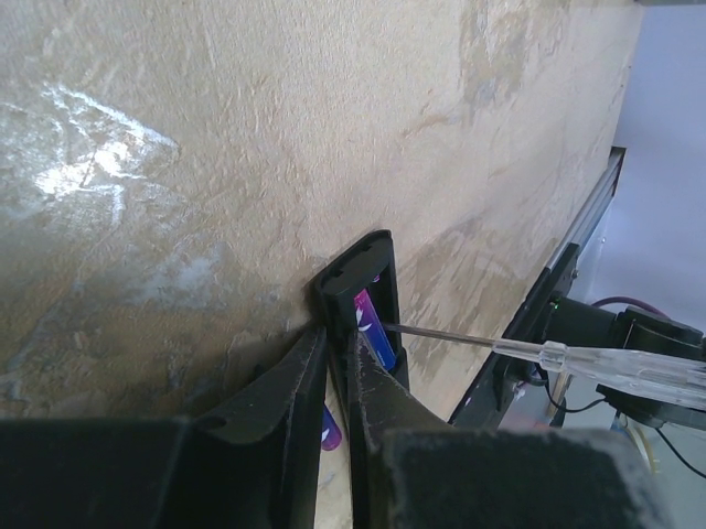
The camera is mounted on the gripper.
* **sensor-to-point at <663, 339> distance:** 0.34 m
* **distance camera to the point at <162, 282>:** 0.10 m
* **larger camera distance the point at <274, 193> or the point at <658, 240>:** The point at <658, 240>
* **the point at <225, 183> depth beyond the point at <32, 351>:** 0.02 m
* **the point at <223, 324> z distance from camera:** 0.12 m
